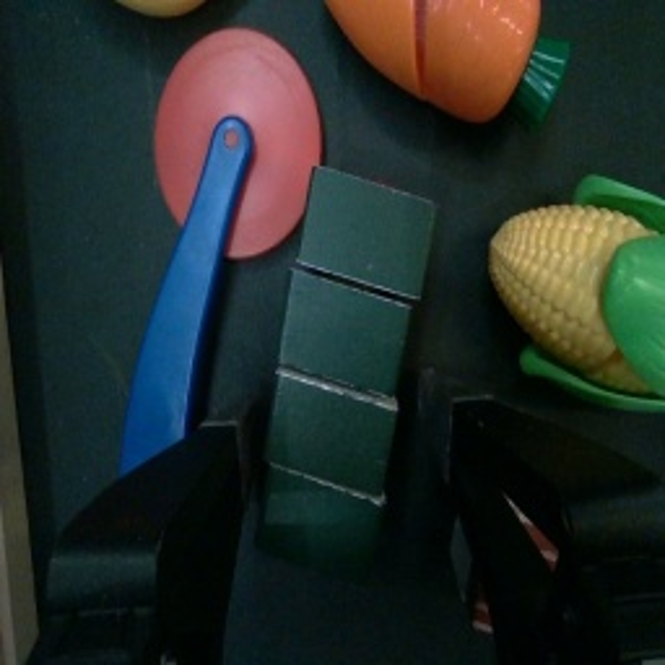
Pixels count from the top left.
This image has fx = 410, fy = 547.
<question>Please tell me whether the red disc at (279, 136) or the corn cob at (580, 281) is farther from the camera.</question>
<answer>the red disc</answer>
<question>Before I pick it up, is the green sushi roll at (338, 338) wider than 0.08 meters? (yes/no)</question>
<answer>no</answer>
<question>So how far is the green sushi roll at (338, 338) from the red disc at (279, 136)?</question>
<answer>0.058 meters</answer>
